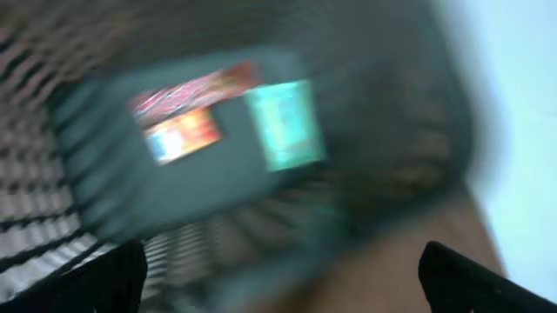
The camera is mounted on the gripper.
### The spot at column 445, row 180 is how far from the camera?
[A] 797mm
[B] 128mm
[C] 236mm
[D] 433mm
[C] 236mm

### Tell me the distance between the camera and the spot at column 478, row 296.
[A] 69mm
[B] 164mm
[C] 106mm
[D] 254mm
[A] 69mm

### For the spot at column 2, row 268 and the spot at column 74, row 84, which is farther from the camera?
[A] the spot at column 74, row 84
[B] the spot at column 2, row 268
[A] the spot at column 74, row 84

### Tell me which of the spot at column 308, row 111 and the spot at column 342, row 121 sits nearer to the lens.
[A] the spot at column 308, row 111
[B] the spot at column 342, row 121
[B] the spot at column 342, row 121

